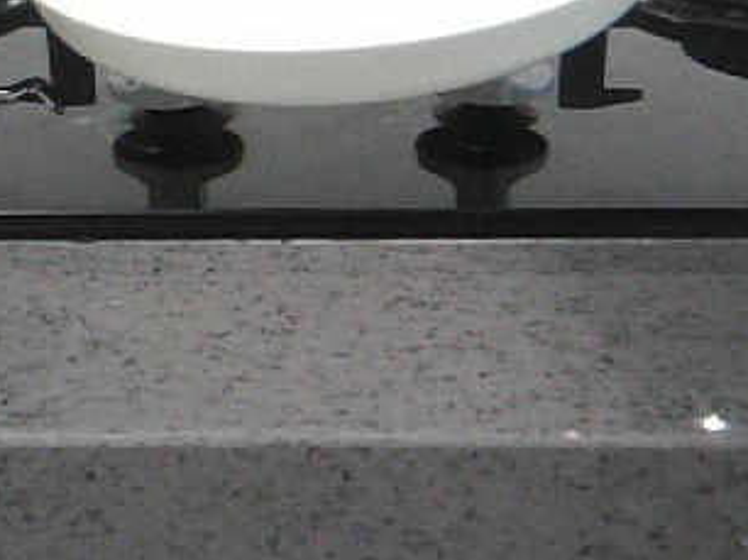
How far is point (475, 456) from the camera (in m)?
0.231
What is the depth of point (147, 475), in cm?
23.4
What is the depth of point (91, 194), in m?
0.869
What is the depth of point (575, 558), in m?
0.241
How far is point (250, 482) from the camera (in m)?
0.235
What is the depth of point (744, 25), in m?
0.459
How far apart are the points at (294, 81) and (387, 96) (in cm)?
2.1
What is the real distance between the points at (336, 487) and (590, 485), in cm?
4.9
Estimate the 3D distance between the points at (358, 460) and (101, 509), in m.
0.052
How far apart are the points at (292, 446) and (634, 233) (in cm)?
12.3
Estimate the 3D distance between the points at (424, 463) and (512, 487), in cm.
1.8
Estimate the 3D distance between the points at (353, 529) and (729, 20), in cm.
30.4
